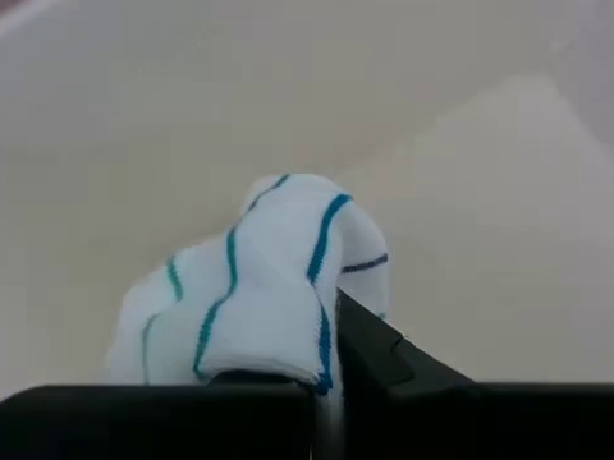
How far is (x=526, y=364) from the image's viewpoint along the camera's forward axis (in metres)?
0.289

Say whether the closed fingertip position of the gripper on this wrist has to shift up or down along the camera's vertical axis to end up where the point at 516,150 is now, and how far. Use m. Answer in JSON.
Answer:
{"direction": "up", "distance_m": 0.079}

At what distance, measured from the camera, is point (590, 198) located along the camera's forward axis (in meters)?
0.308

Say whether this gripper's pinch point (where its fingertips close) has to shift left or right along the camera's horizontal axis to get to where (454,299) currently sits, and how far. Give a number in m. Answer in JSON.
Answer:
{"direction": "right", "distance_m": 0.101}

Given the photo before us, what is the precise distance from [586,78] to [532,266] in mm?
134

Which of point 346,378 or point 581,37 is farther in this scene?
point 581,37

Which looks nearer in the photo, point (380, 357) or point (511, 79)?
point (380, 357)

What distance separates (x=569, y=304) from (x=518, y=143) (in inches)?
4.70

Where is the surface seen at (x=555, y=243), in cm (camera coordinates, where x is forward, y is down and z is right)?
(30.3, 1.0, 17.4)

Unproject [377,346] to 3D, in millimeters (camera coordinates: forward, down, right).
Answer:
(72, 20, 12)

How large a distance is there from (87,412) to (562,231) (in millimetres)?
335

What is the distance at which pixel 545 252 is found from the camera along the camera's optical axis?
0.990ft

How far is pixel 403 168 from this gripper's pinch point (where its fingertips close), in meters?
0.223

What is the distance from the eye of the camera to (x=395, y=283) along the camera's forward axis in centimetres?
29.9

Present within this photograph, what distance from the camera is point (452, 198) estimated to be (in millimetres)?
309

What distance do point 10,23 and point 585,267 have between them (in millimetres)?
342

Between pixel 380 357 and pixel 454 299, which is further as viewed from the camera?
pixel 454 299

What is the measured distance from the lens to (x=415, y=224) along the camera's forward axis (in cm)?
30.6

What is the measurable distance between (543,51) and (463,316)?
0.192 m

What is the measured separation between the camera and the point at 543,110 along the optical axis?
1.053 feet

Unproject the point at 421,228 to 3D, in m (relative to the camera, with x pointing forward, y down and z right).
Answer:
(0.306, -0.001, 0.082)

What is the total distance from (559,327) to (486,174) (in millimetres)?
116

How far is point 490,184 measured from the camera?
311 millimetres

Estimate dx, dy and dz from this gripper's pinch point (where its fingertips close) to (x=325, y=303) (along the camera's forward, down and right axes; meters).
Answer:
(-0.020, -0.005, 0.002)

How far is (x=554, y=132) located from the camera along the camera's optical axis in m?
0.318
